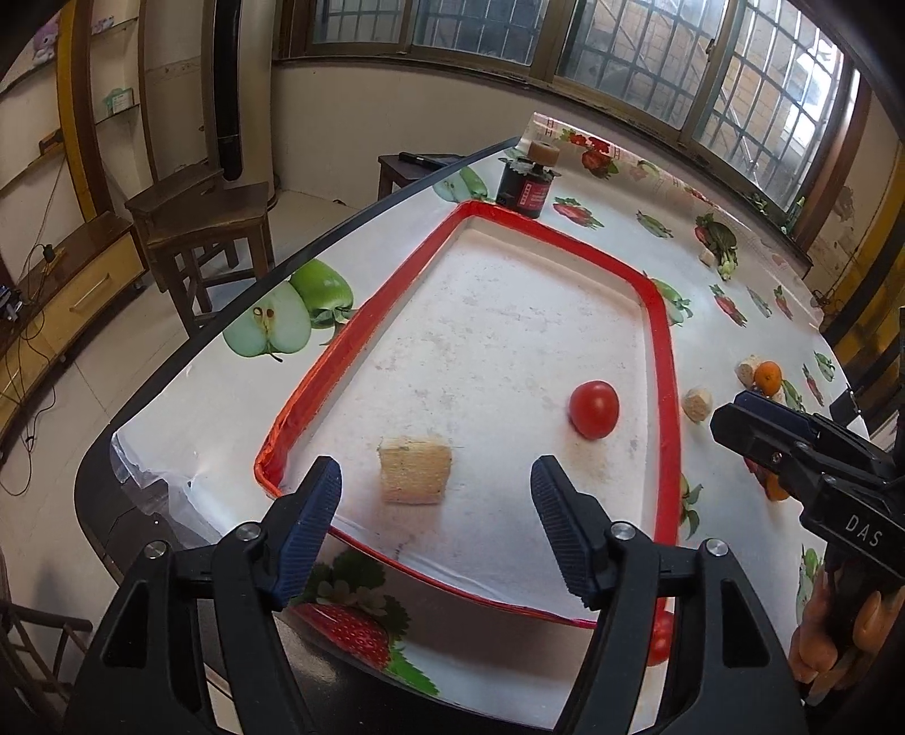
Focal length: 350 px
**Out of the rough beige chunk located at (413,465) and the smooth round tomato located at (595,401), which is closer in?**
The rough beige chunk

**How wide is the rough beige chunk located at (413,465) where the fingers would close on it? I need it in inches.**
1.2 inches

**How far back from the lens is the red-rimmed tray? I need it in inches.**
8.5 inches

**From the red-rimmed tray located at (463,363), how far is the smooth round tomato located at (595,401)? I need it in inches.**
3.3 inches

